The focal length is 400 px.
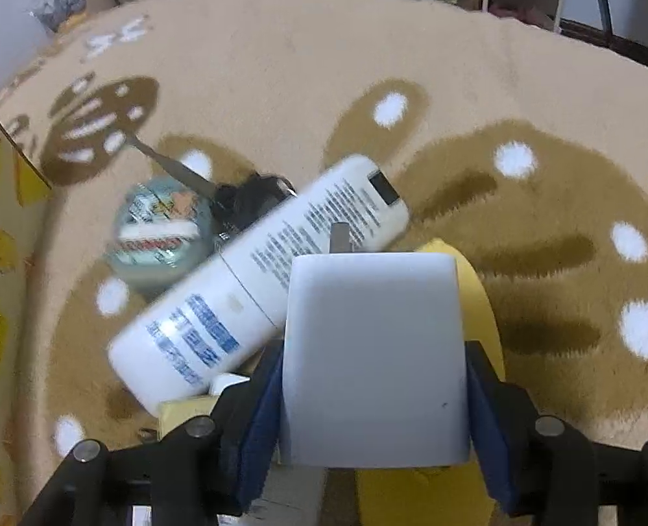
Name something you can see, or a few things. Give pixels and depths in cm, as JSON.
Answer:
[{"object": "white bottle", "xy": [258, 283], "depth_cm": 14.6}, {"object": "white block", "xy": [375, 353], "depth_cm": 10.0}, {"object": "yellow oval disc", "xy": [427, 517], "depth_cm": 11.3}, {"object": "round green tin", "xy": [161, 239], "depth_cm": 16.6}, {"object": "rug", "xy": [571, 128], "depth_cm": 18.4}]

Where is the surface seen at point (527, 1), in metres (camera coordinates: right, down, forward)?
(0.496, -0.667, 0.758)

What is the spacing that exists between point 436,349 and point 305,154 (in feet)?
0.44

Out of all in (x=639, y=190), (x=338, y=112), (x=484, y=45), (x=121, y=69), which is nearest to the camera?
(x=639, y=190)

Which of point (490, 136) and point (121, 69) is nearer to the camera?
point (490, 136)

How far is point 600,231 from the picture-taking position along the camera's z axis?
0.493 feet

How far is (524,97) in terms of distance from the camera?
0.664 feet

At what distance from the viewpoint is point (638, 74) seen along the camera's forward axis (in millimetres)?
220

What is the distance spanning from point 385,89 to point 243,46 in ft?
0.43

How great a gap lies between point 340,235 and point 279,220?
25mm

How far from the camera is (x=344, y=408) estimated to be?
3.75 inches

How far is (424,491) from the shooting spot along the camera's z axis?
0.12 m

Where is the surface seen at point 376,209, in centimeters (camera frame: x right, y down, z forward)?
(2.1, -2.2, 16.3)

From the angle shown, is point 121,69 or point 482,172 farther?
point 121,69

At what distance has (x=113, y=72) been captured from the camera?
287 mm

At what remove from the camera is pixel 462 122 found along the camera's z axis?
195mm

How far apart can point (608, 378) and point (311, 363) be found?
11.5 cm

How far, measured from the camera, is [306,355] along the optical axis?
0.10 m
